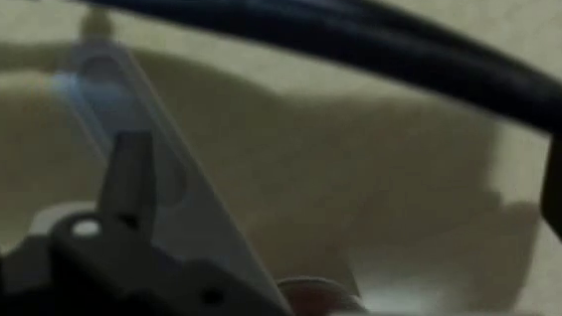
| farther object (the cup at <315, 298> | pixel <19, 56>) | The cup at <315, 298> |
